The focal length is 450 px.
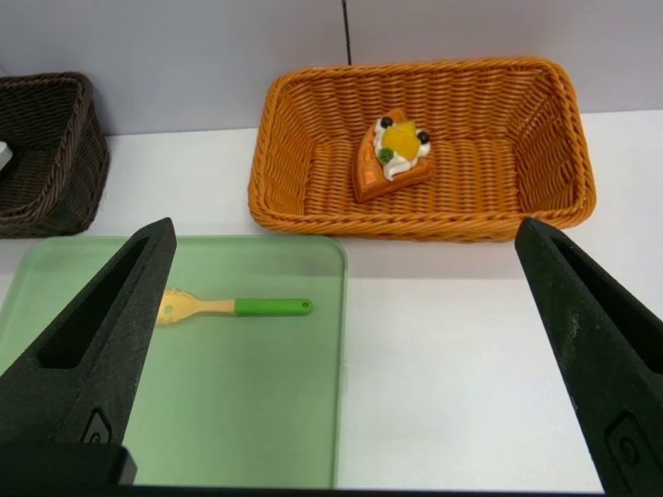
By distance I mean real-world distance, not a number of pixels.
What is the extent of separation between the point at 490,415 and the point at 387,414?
0.282ft

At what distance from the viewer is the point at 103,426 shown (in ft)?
0.243

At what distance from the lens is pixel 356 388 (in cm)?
40.5

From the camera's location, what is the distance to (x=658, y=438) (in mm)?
67

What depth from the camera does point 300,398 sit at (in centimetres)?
40.4

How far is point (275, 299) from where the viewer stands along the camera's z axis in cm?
45.2

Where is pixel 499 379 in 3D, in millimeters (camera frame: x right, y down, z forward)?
(145, 114, 396)

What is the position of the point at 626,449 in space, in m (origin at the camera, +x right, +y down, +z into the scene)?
(0.047, 0.033, 0.074)

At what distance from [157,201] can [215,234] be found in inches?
3.79

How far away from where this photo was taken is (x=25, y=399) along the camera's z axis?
6.3cm

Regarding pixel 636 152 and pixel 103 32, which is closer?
pixel 103 32

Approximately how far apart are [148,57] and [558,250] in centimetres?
49.9

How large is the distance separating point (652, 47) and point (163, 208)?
0.536 m

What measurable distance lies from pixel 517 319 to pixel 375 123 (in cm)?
23.5

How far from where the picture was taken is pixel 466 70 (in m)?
0.461

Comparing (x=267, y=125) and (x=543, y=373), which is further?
(x=267, y=125)

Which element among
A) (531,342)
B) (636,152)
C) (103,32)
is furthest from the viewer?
(636,152)

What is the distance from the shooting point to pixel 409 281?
449 mm

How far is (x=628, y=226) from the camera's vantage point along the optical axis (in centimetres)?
45.3

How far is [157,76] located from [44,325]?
0.304 meters

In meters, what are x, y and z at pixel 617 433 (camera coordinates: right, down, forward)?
(0.048, 0.031, 0.077)

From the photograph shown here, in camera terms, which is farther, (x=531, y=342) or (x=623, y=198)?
(x=623, y=198)

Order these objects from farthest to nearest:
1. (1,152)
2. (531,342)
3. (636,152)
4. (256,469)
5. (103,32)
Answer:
(1,152) > (636,152) > (103,32) > (531,342) > (256,469)
